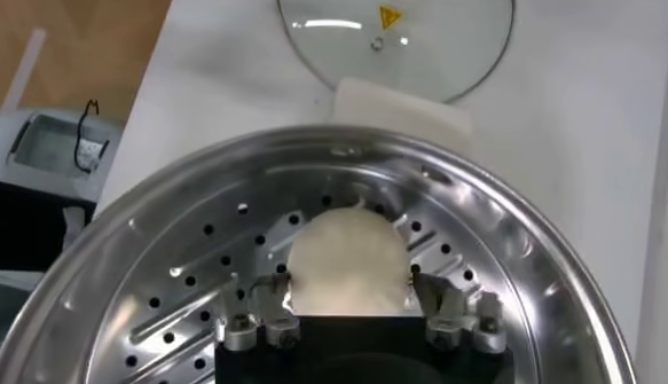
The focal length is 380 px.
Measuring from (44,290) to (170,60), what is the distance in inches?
11.13

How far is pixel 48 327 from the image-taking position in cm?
21.2

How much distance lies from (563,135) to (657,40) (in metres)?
0.187

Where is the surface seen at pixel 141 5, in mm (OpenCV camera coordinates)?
(-595, -576, 1148)

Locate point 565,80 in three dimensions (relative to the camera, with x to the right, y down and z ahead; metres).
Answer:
(0.277, -0.133, 0.446)

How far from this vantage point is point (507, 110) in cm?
43.3

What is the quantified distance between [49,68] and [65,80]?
0.196 feet

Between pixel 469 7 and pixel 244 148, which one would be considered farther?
pixel 469 7

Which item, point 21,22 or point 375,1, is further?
point 21,22

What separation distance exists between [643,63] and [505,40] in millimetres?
180

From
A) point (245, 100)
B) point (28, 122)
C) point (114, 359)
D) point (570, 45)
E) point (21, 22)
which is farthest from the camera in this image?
point (21, 22)

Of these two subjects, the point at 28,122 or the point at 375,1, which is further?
the point at 28,122

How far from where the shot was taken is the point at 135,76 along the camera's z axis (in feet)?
3.681

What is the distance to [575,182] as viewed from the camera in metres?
0.428

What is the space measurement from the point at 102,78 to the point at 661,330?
1.350 m

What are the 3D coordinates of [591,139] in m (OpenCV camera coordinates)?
(0.303, -0.062, 0.438)

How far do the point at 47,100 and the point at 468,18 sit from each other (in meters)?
1.181

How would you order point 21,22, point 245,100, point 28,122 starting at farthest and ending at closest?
point 21,22 → point 28,122 → point 245,100

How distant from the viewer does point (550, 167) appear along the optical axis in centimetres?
42.8

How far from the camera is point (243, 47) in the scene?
16.37 inches

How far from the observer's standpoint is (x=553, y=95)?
441 mm

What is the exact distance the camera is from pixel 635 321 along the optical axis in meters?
0.411

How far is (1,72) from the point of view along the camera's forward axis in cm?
107.9
